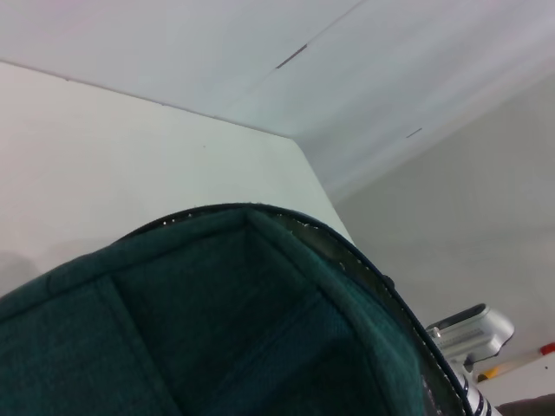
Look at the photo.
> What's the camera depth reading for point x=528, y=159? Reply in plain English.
From where the picture was taken, point x=528, y=159 is about 1.54m away.
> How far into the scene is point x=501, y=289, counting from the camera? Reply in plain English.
The distance from the camera to point x=501, y=289 comes out to 1.61m.
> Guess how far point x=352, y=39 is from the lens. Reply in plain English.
The distance between the lens and point x=352, y=39 is 0.64m.
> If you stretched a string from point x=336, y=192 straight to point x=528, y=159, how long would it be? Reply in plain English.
A string stretched from point x=336, y=192 to point x=528, y=159 would measure 0.56m.
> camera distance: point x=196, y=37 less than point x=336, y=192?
Yes
